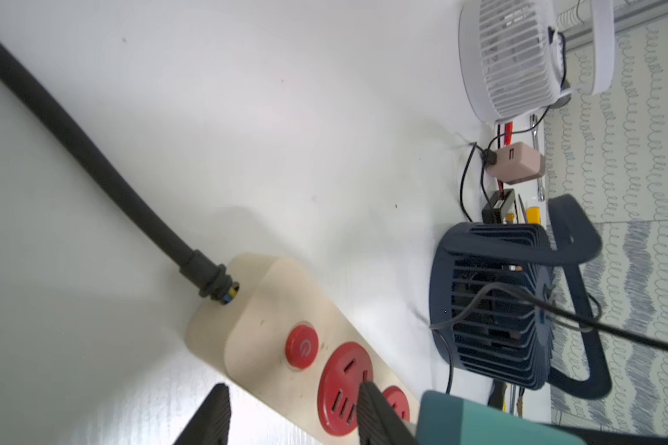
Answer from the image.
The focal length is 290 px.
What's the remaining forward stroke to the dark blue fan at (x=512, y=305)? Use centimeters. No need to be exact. 11 cm
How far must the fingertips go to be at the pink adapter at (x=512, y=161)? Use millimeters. 357 mm
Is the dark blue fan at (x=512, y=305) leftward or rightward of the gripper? right
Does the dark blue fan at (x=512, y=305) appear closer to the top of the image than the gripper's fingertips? yes
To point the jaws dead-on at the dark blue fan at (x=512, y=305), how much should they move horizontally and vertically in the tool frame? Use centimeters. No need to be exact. 16 cm to the right, then 5 cm down
